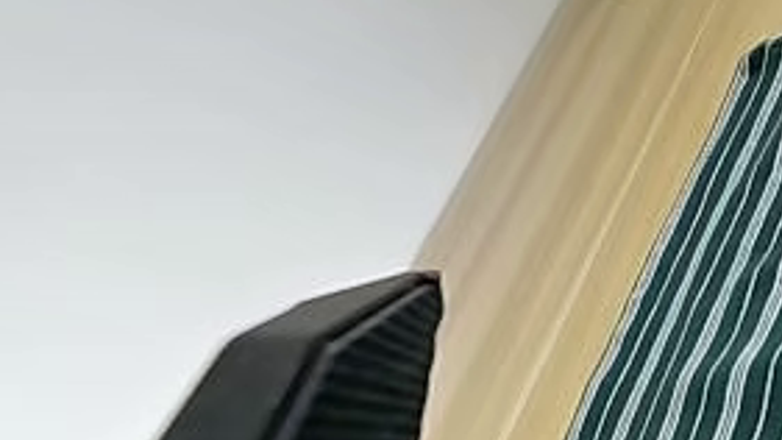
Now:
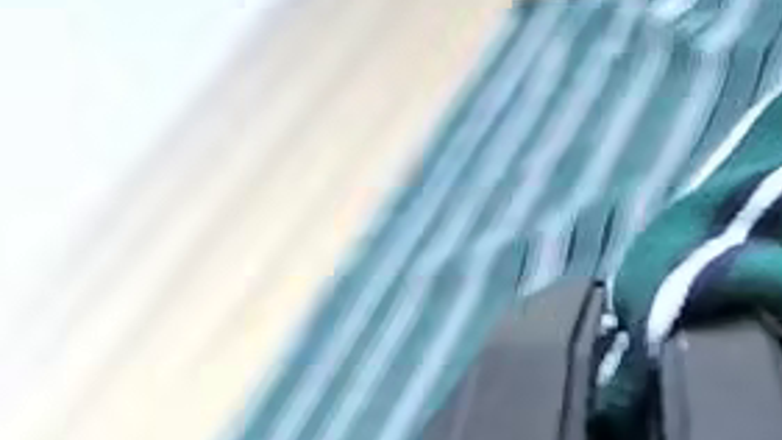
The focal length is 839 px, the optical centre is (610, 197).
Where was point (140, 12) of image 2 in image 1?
[441, 142]
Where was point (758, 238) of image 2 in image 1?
moved
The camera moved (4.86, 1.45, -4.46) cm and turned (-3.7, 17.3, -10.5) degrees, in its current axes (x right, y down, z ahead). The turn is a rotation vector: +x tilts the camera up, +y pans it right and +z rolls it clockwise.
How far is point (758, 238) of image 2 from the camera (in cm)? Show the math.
Same point in image 1: it moved, so can't triangulate
Estimated depth: about 8.7 cm
